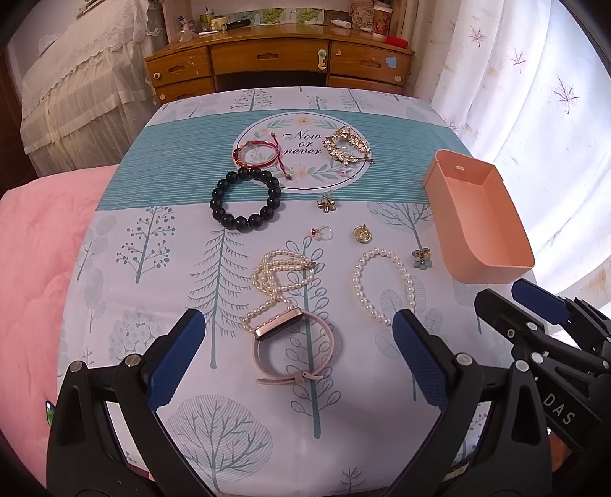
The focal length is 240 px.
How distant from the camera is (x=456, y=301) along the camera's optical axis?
0.202 metres

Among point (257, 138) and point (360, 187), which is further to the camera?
point (257, 138)

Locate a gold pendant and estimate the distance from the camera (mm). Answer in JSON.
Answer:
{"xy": [362, 234], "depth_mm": 240}

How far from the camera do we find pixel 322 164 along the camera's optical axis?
11.92 inches

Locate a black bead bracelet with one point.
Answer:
(246, 199)

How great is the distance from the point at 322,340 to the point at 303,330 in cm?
1.9

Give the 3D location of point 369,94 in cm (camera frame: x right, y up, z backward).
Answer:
(16.1, 33.2, -44.5)

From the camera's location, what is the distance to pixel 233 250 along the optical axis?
0.766 feet

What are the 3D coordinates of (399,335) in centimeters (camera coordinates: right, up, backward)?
(4.9, -4.7, -10.2)

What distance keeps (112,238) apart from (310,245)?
259 millimetres

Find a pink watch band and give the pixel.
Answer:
(294, 350)

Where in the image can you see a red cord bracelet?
(258, 155)

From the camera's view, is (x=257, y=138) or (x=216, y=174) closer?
(x=216, y=174)

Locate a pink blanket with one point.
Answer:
(38, 260)

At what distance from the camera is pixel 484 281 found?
20.3 cm

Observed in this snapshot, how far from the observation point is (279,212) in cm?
25.9

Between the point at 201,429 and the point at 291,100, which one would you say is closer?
the point at 201,429

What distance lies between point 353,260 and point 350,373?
108mm

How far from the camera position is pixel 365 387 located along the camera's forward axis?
16.5 centimetres

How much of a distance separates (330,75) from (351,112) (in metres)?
0.604

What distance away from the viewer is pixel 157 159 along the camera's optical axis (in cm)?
31.7

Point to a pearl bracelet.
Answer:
(382, 291)

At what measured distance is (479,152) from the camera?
471 mm
